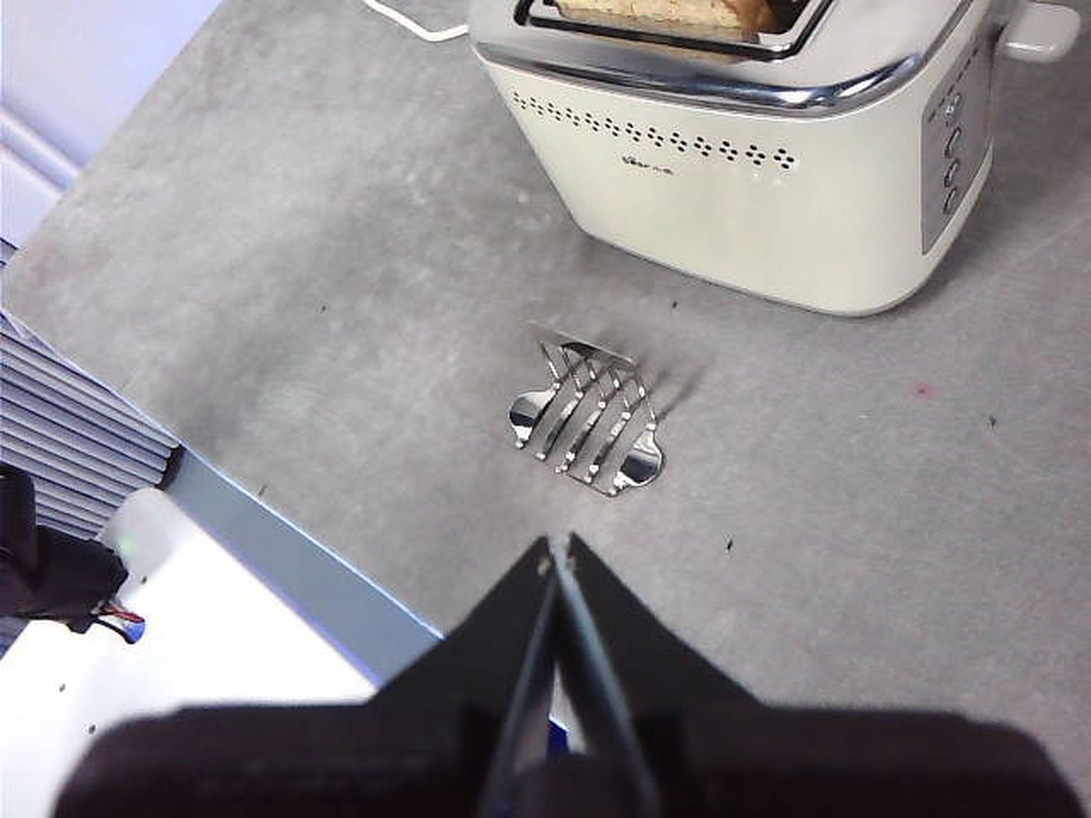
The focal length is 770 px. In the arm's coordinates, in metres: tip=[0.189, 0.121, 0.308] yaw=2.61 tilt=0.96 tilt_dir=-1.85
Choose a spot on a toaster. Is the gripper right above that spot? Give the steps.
Toaster: pixel (802, 162)
Spot straight below the gripper: (765, 779)
Error right in the image ≈ 0.061 m
Error up in the image ≈ 0.227 m
Image right, in the arm's axes = (cos(yaw), sin(yaw)) = (cos(2.61), sin(2.61)) = (-0.862, 0.507)
Image up, in the arm's axes = (-sin(yaw), cos(yaw)) = (-0.507, -0.862)
Move = error right × image right + error up × image up = 0.061 × (-0.862, 0.507) + 0.227 × (-0.507, -0.862) = (-0.168, -0.165) m
Target = tip + move = (0.189, 0.121) + (-0.168, -0.165) = (0.021, -0.044) m
Length of the move = √((-0.168)² + (-0.165)²) = 0.235 m
Lined up (within 0.02 m)? 0.235 ≥ 0.02, so no
